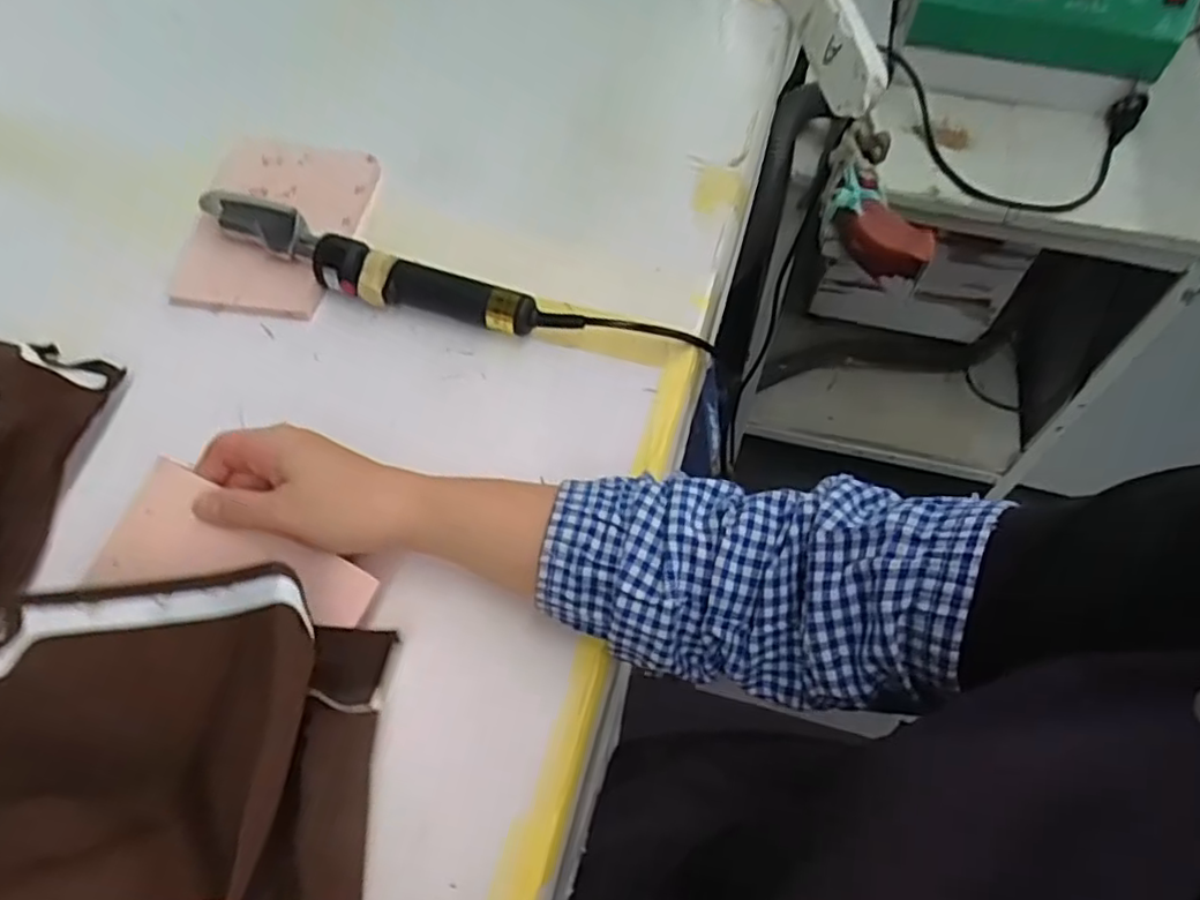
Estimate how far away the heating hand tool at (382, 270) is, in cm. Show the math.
Edge pixels: (200, 206), (530, 333)
True size parallel to the image plane: about 25.7 cm
Size in pixels = sqrt((530 - 200)^2 + (333 - 206)^2) = 354 px
Focal length: about 730 px
Depth = focal length * true size / size in pixels = 730 * 25.7 / 354 = 53.0 cm
